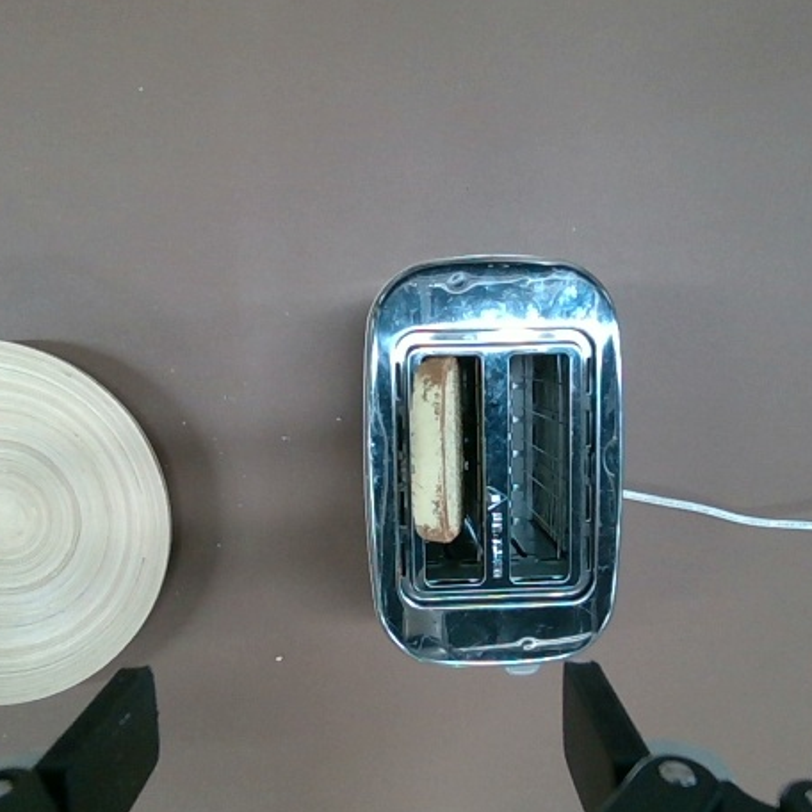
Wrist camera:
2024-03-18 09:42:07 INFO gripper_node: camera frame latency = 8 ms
### how far ahead of the gripper tips is the toaster at <492, 609> along its axis
Give it in cm.
About 24.6 cm.

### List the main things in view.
Toaster, slice of bread, cord, round plate or board, gripper fingers

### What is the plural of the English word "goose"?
Geese

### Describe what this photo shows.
A shiny two-slot appliance is seen from above on a plain brownish surface, with a slice of bread in its left slot and a cord running off to the right. Part of a round, pale plate or board with a ringed pattern is at the left edge. Two dark gripper fingers reach in from the bottom.

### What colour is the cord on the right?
White or light grey

### Tell me the sideways offset of the toast at <437, 449> relative to the end effector. Give it in cm.
Right by 3.1 cm.

### In the wrist-mounted camera's frame, is an up or a down shift needed to point at the toast at <437, 449>?
Up.

### Give the depth of the toast at <437, 449> relative to the camera. Give it in cm.
About 41.0 cm.

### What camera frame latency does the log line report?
8 ms

